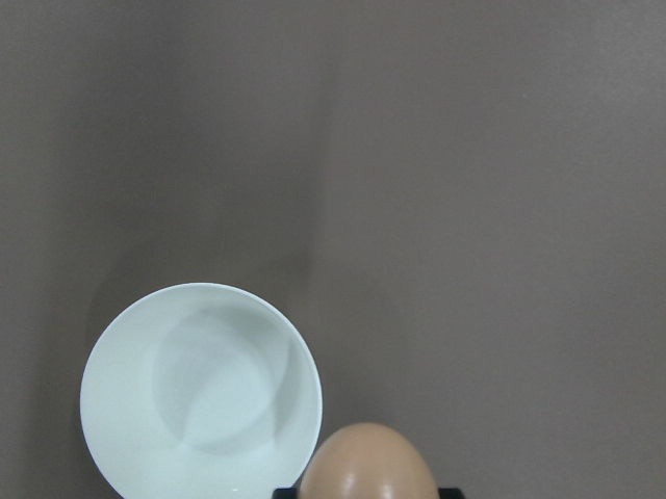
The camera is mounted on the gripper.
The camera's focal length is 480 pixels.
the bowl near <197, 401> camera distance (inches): 11
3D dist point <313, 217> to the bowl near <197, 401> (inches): 5
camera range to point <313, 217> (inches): 11
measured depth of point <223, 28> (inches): 11
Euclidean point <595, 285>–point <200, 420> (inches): 9
